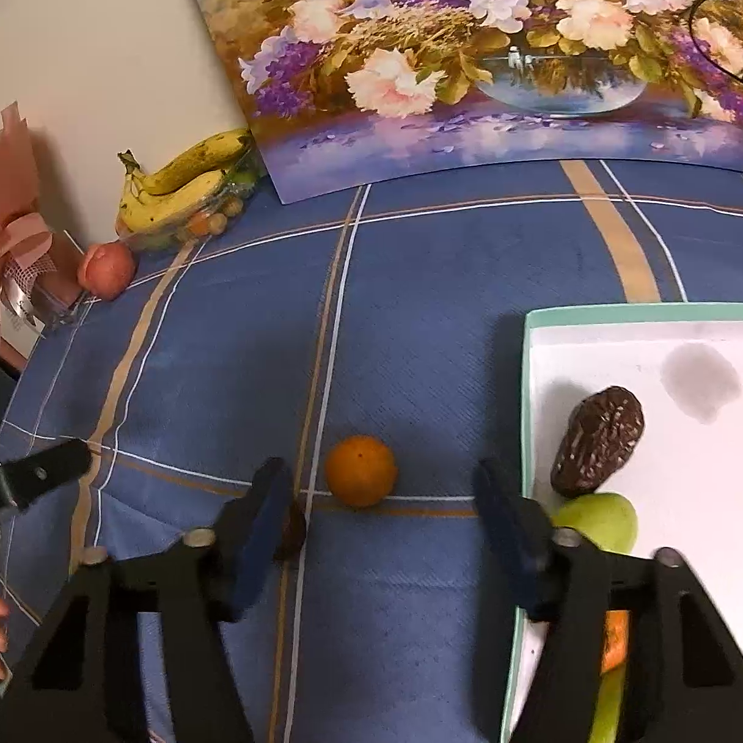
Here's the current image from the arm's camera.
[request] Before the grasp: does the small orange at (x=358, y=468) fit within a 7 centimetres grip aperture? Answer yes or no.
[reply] yes
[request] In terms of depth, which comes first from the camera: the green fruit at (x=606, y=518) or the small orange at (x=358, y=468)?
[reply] the green fruit
